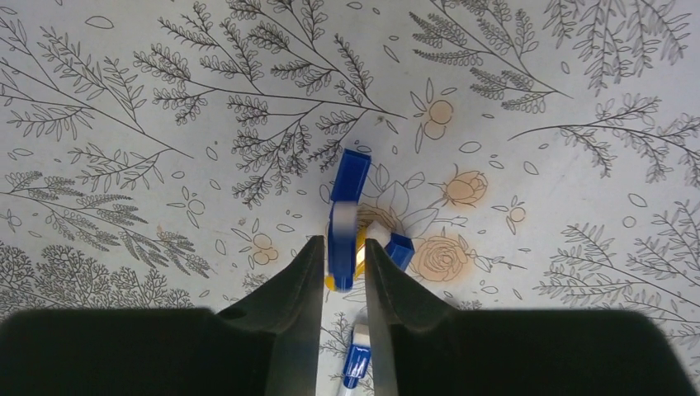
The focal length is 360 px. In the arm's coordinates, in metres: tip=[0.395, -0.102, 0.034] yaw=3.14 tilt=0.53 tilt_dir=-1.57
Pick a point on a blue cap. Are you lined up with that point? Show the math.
Blue cap: at (399, 247)
Where the gripper would land: (346, 245)
Error right in the image: about 0.025 m
Error up in the image: about -0.008 m
Image right, in the arm's axes = (cos(yaw), sin(yaw)) = (cos(3.14), sin(3.14)) = (-1.000, 0.002)
Image up, in the arm's axes = (-sin(yaw), cos(yaw)) = (-0.002, -1.000)
Move = error right * image right + error up * image up = 0.025 * (-1.000, 0.002) + (-0.008) * (-0.002, -1.000) = (-0.025, 0.008) m
Target = tip + move = (0.395, -0.102) + (-0.025, 0.008) = (0.370, -0.094) m
Distance to move = sqrt((-0.025)^2 + 0.008^2) = 0.026 m
Lined up (within 0.02 m)? 0.026 >= 0.02, so no
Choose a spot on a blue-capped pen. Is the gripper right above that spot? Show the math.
Blue-capped pen: at (358, 356)
Where the gripper would land: (346, 245)
Error right in the image: about 0.006 m
Error up in the image: about -0.074 m
Image right, in the arm's axes = (cos(yaw), sin(yaw)) = (cos(3.14), sin(3.14)) = (-1.000, 0.002)
Image up, in the arm's axes = (-sin(yaw), cos(yaw)) = (-0.002, -1.000)
Move = error right * image right + error up * image up = 0.006 * (-1.000, 0.002) + (-0.074) * (-0.002, -1.000) = (-0.006, 0.074) m
Target = tip + move = (0.395, -0.102) + (-0.006, 0.074) = (0.389, -0.028) m
Distance to move = sqrt((-0.006)^2 + 0.074^2) = 0.074 m
Lined up (within 0.02 m)? 0.074 >= 0.02, so no
